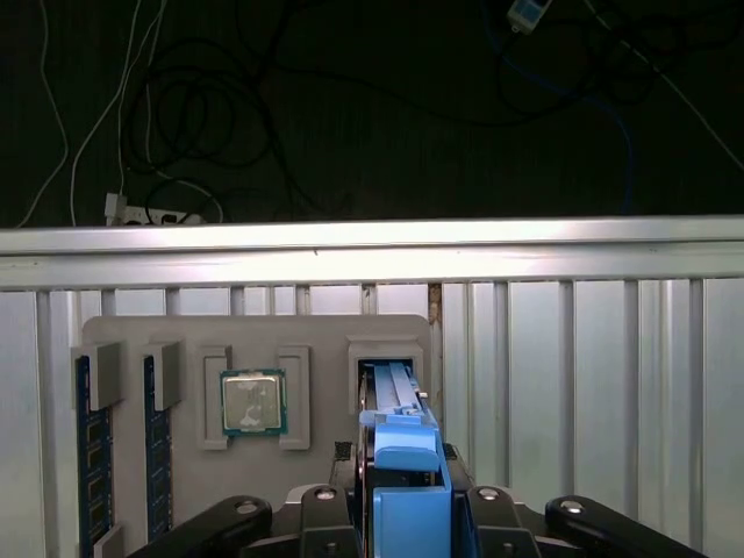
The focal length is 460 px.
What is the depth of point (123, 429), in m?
0.27
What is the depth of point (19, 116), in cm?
111.1
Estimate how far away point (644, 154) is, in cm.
109.8
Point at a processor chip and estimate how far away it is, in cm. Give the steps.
Pixel: (254, 409)
Opposite edges: (223, 403), (284, 400)
Size in pixels = √((284 - 223)² + (403 - 400)²) = 61 px
Physical size ≈ 3.5 cm
Distance = focal length · physical size / size in pixels = 460 · 3.5 / 61 = 26.4 cm
